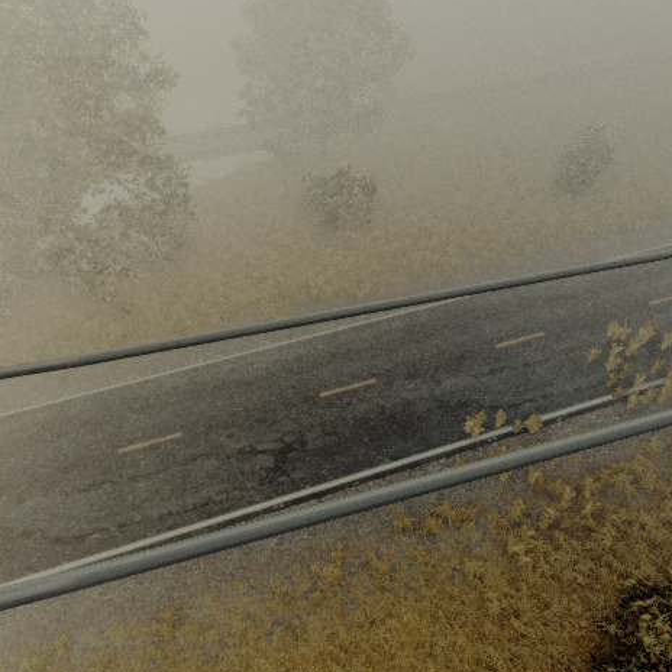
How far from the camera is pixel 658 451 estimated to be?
1541 centimetres

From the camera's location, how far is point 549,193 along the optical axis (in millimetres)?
30188

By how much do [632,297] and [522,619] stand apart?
15.6 m

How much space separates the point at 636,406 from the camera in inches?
671

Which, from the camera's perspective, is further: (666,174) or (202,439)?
(666,174)

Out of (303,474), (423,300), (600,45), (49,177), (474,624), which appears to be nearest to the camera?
(423,300)

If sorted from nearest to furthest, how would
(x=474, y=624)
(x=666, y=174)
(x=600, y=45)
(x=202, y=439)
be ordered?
1. (x=474, y=624)
2. (x=202, y=439)
3. (x=666, y=174)
4. (x=600, y=45)

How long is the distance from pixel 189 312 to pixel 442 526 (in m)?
15.3

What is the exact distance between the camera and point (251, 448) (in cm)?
1528

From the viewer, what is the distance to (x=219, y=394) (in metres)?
17.2

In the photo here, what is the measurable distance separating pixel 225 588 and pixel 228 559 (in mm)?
797

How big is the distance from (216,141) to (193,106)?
17.7 metres

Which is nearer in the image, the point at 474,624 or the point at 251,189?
the point at 474,624

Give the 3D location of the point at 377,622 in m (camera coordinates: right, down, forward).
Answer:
(1.00, 7.15, 11.28)

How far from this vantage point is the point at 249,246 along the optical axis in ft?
87.2

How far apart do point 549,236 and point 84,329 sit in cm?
2381

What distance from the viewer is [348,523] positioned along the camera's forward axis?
13471 mm

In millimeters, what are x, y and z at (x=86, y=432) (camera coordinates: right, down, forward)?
(-9104, 3504, 15808)

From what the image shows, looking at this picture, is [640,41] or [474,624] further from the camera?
[640,41]

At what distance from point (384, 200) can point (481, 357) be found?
51.2ft

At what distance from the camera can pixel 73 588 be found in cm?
134
